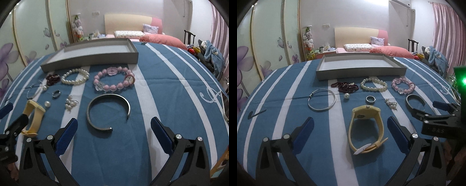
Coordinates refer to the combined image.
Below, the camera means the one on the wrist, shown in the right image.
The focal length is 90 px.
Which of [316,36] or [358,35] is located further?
[358,35]

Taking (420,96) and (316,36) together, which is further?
(316,36)

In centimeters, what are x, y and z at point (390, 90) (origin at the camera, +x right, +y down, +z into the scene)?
(10.9, -0.9, 22.9)

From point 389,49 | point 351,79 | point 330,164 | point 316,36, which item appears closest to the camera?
point 330,164

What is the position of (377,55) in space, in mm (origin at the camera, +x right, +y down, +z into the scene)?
(143, -206, 439)

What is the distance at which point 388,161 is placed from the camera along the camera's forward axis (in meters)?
0.09

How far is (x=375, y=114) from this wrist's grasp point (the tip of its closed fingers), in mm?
43

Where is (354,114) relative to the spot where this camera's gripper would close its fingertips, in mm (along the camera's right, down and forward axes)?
(5, -2, 4)

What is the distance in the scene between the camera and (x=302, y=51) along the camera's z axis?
1821 mm

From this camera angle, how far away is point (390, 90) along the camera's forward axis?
0.23m

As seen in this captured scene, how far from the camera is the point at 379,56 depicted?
1.444 ft

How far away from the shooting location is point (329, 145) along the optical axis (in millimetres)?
119

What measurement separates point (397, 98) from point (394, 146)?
0.12 m

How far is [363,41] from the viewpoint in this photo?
200.5cm

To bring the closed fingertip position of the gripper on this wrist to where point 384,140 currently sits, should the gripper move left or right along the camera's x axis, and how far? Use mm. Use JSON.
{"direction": "right", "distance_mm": 49}

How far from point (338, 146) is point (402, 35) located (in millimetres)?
3284

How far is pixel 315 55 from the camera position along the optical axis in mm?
1790

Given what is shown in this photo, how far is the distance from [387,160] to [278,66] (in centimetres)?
146.3

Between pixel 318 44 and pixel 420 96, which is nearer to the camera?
pixel 420 96

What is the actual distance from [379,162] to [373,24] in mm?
2668

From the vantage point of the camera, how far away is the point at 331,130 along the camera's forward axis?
0.14m

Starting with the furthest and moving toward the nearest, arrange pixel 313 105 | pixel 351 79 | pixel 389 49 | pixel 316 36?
pixel 316 36 → pixel 389 49 → pixel 351 79 → pixel 313 105

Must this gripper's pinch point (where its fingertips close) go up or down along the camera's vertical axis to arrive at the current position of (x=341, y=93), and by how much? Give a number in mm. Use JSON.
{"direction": "up", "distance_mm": 34}

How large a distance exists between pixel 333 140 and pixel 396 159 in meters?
0.11

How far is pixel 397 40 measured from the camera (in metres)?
2.17

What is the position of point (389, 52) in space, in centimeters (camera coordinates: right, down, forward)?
(57.8, -62.2, 114.5)

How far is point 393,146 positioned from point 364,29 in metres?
2.46
